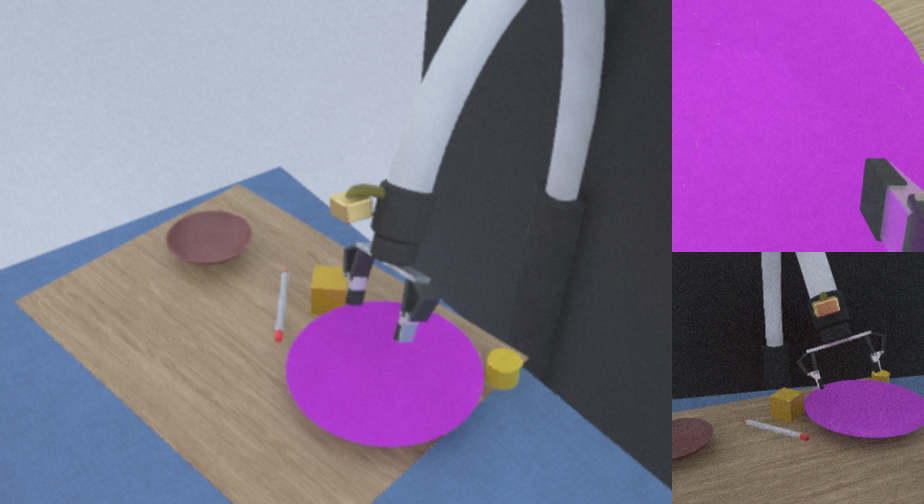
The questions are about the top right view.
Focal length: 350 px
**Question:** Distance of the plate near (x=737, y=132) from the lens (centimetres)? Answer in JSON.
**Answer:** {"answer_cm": 20.9}

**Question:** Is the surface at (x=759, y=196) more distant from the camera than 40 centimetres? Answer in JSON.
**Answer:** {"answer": false}

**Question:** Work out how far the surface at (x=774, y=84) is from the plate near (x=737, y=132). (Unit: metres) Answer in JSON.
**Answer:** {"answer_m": 0.036}

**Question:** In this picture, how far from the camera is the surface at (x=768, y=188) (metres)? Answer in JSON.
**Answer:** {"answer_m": 0.204}

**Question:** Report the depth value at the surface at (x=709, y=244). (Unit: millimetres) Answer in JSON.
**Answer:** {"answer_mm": 206}

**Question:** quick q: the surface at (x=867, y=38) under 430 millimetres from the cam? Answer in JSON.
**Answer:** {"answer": true}

